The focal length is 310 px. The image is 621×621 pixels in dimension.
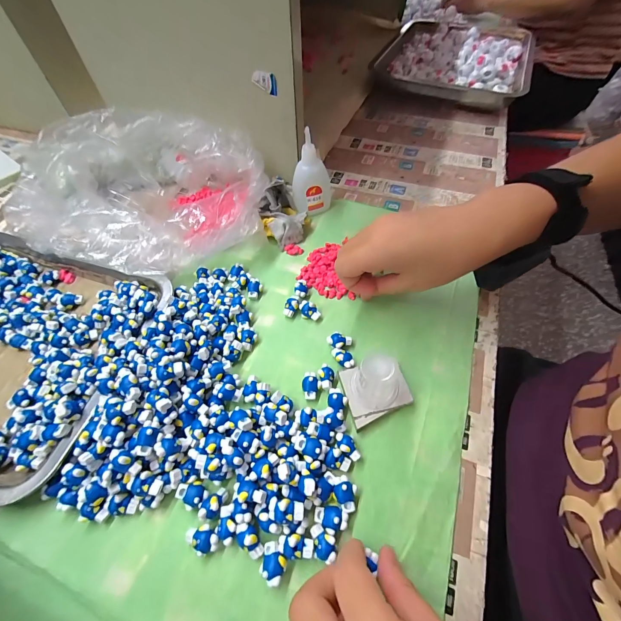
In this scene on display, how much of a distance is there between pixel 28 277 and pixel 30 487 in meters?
0.227

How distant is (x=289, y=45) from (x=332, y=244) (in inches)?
7.75

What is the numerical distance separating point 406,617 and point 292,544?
0.228ft

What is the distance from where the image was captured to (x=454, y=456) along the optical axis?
22.7 centimetres

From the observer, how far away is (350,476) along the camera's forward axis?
22.5 cm

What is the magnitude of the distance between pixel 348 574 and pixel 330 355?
0.154m

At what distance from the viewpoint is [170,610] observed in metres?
0.187

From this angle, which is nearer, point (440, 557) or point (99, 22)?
point (440, 557)

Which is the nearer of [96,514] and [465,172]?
[96,514]

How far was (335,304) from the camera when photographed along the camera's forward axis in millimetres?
308

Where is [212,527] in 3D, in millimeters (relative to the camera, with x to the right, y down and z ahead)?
(-65, 143, 205)

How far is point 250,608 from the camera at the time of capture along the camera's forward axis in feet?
0.611

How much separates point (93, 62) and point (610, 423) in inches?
24.11

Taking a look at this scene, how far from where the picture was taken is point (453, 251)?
0.230 metres

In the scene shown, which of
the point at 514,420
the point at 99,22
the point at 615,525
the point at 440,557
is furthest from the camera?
the point at 99,22

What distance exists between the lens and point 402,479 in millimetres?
220

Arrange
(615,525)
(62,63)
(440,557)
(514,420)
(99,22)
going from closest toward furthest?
(615,525) < (440,557) < (514,420) < (99,22) < (62,63)

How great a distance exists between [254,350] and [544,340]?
3.559ft

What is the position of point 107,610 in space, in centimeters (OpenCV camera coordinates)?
(-12.3, 18.3, 18.9)

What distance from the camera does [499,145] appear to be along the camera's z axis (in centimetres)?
43.9

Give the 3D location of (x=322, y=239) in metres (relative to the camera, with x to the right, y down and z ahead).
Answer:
(0.014, -0.083, 0.360)

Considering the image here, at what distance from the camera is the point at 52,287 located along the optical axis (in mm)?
329
